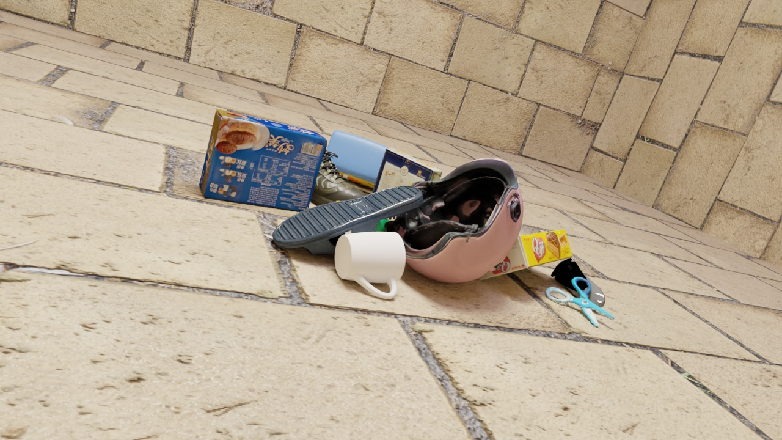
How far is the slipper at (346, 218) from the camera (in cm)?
94.3
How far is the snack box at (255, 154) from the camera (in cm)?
106.7
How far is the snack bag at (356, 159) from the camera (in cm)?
146.0
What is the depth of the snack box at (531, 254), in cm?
111.5
